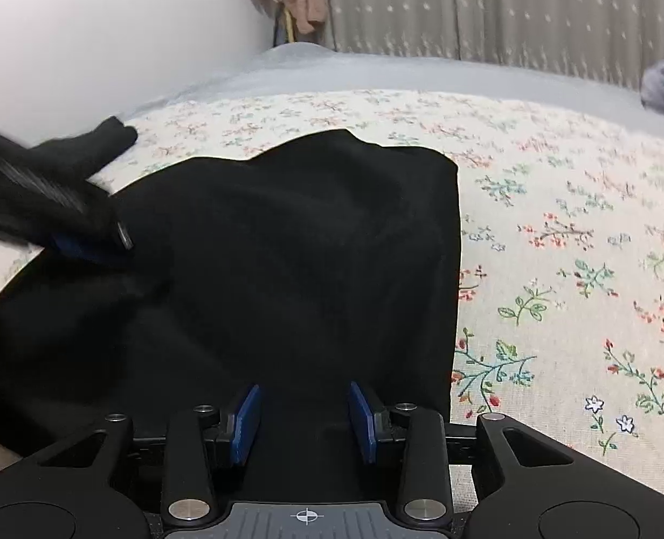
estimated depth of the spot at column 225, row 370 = 6 inches
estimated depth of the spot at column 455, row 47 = 74 inches
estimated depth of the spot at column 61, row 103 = 47 inches
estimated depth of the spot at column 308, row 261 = 7 inches
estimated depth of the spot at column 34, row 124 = 44 inches
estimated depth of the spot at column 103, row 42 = 50 inches
